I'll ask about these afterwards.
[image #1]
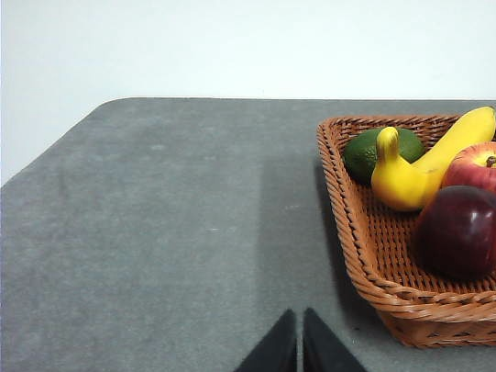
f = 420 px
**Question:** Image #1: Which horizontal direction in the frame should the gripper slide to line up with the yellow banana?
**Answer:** right

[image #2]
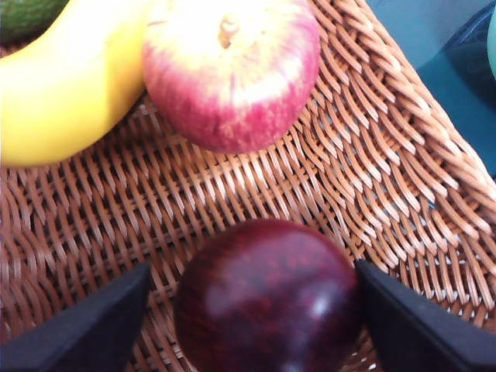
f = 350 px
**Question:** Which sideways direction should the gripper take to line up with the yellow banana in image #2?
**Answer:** left

